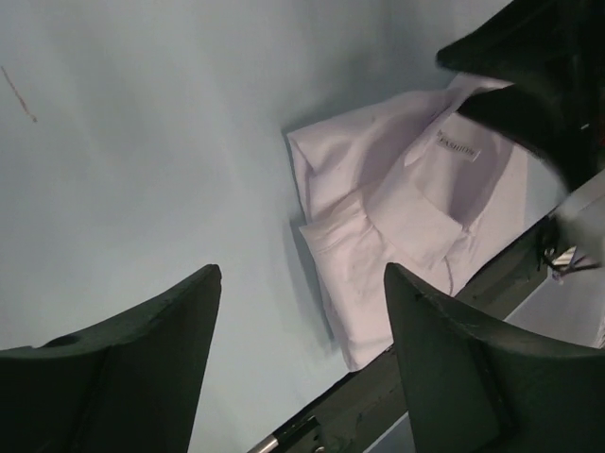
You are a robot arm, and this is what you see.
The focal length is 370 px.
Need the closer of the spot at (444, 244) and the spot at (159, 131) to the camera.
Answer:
spot at (159, 131)
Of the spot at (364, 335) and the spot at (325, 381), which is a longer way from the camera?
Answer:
spot at (325, 381)
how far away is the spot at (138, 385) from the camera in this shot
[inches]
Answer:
3.0
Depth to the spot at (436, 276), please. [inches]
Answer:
14.0
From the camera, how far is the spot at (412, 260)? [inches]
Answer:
13.1
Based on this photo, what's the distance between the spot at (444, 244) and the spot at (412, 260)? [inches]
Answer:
1.5
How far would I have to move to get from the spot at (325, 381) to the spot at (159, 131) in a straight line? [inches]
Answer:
10.8
